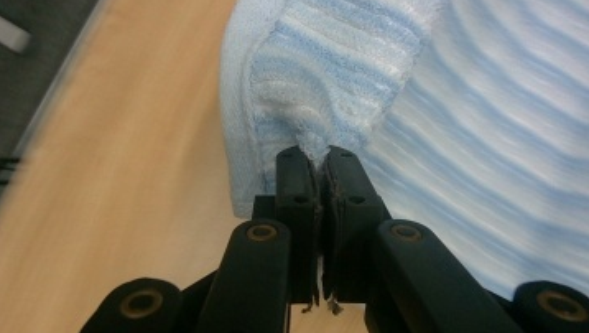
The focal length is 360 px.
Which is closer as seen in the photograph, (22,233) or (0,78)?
(22,233)

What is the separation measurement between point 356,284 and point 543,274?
192mm

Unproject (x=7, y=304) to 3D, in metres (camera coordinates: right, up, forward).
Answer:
(-0.246, -0.118, 0.294)

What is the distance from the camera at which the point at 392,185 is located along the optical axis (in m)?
0.241

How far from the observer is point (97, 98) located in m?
0.300

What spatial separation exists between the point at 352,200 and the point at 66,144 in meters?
0.303

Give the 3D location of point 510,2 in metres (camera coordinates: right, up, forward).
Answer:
(0.142, 0.107, 0.238)

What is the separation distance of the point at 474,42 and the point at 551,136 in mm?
76

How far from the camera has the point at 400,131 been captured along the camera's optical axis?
0.243 metres

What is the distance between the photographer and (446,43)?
24.4 centimetres

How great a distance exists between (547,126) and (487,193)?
55 mm

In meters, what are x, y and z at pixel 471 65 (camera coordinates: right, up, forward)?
(0.116, 0.067, 0.239)

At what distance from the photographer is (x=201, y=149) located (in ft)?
0.897

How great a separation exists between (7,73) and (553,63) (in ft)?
4.335

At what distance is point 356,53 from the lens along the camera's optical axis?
15.7cm

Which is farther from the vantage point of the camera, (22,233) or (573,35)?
(22,233)

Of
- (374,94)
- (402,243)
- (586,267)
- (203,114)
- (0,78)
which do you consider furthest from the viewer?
(0,78)

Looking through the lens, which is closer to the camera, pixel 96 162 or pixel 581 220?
pixel 581 220

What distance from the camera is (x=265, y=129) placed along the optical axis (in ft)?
0.472

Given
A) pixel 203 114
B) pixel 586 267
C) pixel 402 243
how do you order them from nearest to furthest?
1. pixel 402 243
2. pixel 586 267
3. pixel 203 114

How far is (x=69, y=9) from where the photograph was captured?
3.320 ft

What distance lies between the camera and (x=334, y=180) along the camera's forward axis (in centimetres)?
9.5

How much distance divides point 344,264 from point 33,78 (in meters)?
1.241
